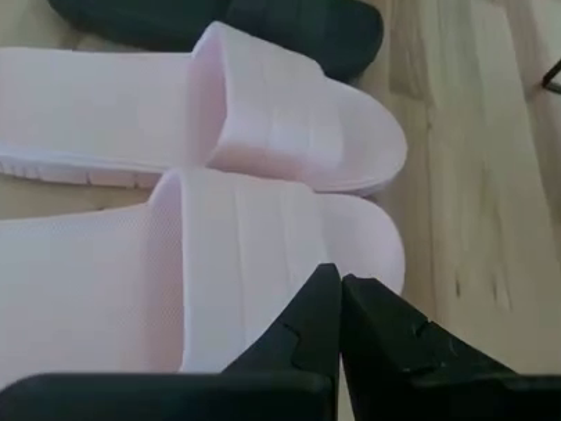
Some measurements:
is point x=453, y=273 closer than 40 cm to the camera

Yes.

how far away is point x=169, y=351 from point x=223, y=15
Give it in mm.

218 mm.

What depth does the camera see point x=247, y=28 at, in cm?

28.4 cm.

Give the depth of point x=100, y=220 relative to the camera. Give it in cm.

21.5 cm.

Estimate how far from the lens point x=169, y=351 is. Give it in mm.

194 mm.

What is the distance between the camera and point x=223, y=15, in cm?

29.9 cm.

